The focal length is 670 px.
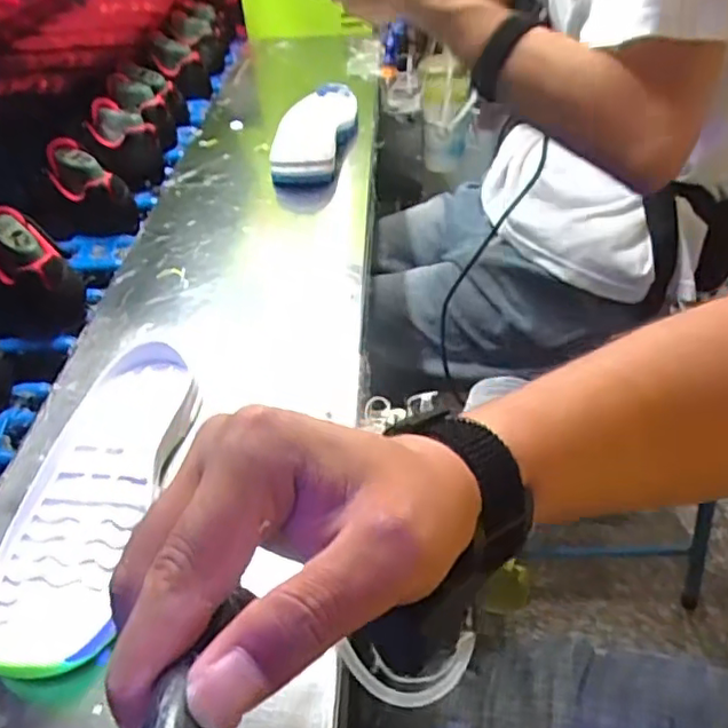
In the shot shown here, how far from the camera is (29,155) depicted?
1.23 m

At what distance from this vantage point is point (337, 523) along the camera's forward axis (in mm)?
193

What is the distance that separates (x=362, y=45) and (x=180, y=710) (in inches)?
44.00

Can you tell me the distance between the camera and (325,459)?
0.657ft

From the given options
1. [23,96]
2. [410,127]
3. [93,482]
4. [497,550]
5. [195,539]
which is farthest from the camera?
[23,96]

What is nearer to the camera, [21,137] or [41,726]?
[41,726]

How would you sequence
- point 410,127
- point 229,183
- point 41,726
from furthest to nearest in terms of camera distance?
point 410,127, point 229,183, point 41,726

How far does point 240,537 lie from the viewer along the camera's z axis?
0.19 meters

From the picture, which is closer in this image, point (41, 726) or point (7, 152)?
point (41, 726)

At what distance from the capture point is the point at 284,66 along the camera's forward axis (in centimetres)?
113.5

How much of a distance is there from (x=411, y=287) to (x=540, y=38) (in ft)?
1.28

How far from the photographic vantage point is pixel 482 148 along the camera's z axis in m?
1.07

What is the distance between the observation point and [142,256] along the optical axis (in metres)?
0.66

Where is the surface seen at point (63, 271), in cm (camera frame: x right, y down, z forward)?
(-27.5, -8.4, 61.3)

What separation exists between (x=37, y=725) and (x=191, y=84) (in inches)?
36.75

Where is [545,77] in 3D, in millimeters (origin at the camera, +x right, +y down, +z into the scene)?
(131, -208, 483)

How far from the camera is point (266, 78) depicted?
113.4cm

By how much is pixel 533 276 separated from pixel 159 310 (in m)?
0.41

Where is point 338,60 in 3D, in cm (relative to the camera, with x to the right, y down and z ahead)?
(-4.4, -51.9, 113.9)

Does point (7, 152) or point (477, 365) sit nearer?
point (477, 365)

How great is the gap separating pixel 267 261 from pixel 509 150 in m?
0.34

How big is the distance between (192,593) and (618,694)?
356mm

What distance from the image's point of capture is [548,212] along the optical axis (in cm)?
76.6
